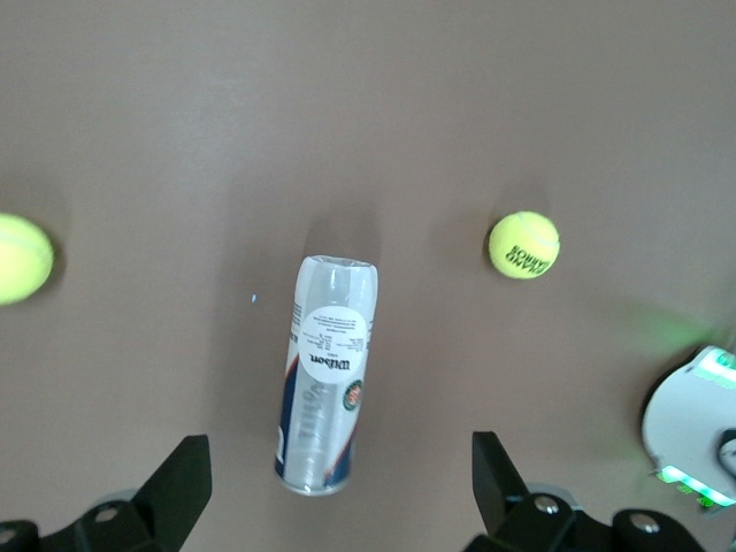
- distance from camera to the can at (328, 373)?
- Approximately 38.8 centimeters.
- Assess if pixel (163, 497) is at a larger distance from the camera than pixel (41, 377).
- No.
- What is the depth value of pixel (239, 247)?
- Approximately 41.7 centimeters.
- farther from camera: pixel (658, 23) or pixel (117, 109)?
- Pixel (658, 23).
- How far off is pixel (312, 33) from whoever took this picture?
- Approximately 39.9 centimeters.
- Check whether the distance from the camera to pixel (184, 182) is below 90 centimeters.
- Yes.
